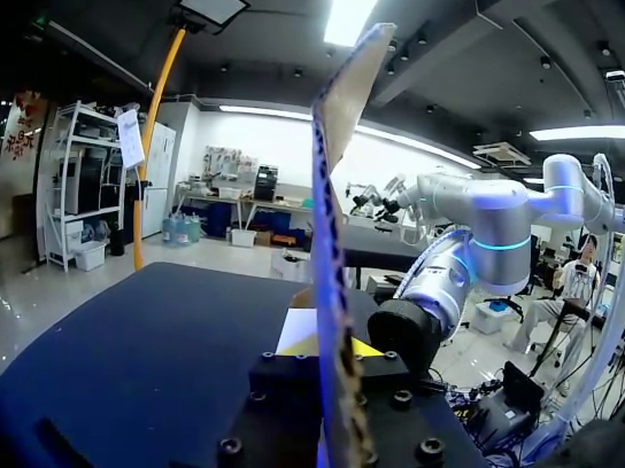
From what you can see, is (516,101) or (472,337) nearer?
(472,337)

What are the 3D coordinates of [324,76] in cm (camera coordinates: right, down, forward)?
(17.2, -299.9, 389.4)

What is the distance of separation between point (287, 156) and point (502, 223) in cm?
452.7

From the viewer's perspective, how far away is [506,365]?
66.6 cm

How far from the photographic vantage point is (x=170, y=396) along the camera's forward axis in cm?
21.4

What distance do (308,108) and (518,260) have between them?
4.58 m

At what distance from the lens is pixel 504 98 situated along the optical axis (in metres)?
2.49

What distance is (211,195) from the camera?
13.680 ft

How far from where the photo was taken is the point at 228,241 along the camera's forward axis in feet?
13.38

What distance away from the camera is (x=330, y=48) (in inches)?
114.45

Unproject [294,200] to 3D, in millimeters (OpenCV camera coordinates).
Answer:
(-340, -642, 4559)

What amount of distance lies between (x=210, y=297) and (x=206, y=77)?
506.9 cm

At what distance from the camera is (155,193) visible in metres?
3.52

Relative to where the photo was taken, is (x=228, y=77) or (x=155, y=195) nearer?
(x=155, y=195)

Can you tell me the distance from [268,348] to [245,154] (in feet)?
15.16

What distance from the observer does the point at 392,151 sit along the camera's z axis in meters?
4.58

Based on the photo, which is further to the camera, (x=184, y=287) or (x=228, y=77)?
(x=228, y=77)

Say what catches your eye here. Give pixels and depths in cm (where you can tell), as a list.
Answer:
- box (334, 204)
- table (157, 342): 30.9 cm
